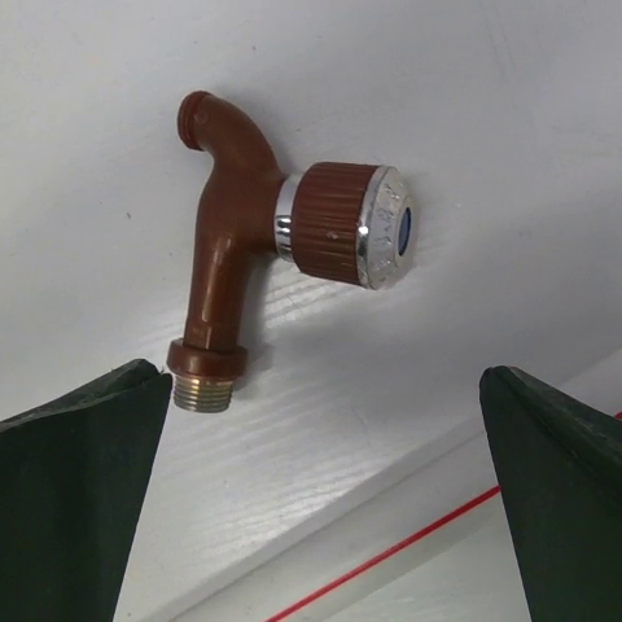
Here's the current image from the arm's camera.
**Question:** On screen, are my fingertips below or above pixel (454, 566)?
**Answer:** Above.

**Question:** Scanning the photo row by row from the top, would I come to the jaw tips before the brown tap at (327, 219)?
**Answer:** No.

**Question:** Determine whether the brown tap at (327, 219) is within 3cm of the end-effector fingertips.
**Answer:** No.

